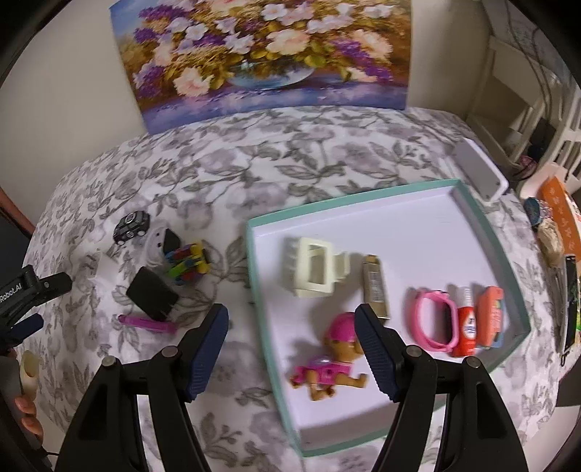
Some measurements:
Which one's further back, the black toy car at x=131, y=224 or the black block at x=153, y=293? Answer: black toy car
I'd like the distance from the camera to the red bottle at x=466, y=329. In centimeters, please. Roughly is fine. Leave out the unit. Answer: 16
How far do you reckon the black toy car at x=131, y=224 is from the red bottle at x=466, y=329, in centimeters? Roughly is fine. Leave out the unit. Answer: 42
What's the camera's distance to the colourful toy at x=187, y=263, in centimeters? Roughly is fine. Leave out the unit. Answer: 21
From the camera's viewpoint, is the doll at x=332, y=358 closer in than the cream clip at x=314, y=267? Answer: yep
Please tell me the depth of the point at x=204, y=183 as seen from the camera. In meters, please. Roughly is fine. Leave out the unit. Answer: 0.29
